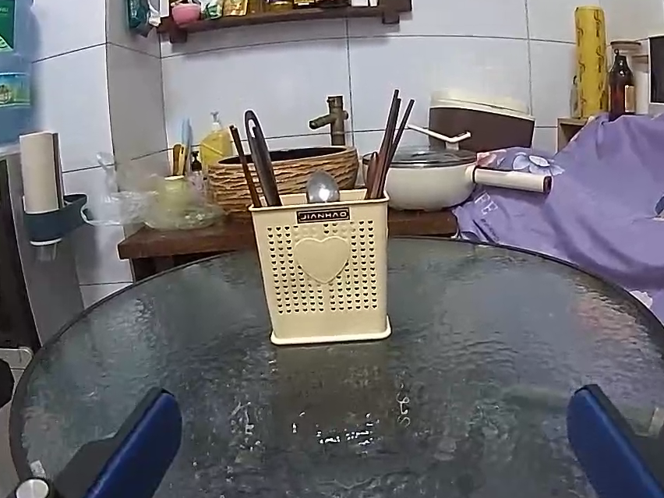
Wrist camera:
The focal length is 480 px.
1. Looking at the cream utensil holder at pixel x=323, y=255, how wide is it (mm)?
~132 millimetres
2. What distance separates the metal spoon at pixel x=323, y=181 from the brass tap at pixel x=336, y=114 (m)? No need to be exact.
~0.88 metres
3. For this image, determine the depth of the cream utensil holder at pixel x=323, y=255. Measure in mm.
~499 millimetres
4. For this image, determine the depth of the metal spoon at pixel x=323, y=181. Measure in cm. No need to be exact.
~55 centimetres
